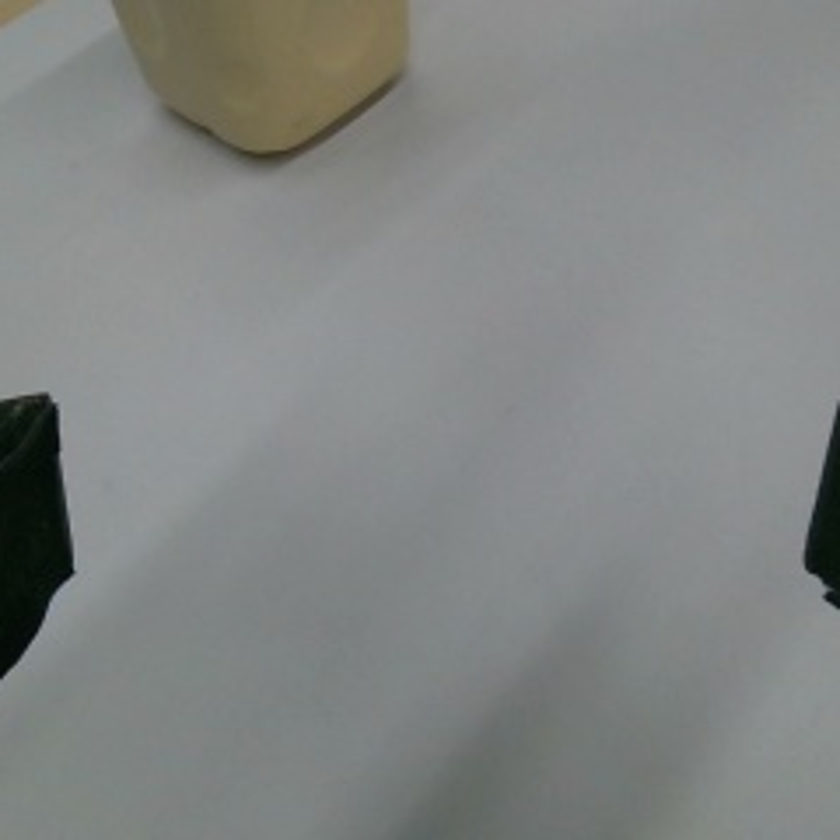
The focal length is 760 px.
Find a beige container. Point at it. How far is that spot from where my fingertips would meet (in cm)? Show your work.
Where the fingertips would meet: pixel (453, 434), depth: about 11.2 cm
Beige container: pixel (264, 64), depth: about 23.3 cm
Forward = object depth - fingertip depth = 23.3 - 11.2 = 12.1 cm
Right of the fingertips: about -4.7 cm
Down from the fingertips: about -11.2 cm
Distance = sqrt(forward^2 + right^2 + down^2) = sqrt(12.1^2 + (-4.7)^2 + (-11.2)^2) = 17.1 cm
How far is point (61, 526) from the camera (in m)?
0.091
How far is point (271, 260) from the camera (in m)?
0.246
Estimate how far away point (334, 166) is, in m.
0.267
